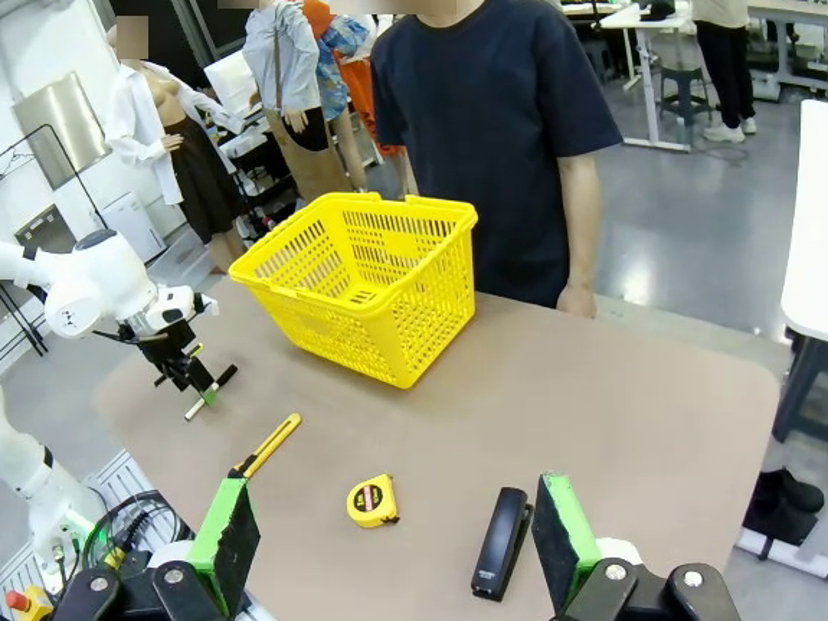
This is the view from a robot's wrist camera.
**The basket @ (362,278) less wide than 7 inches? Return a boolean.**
False

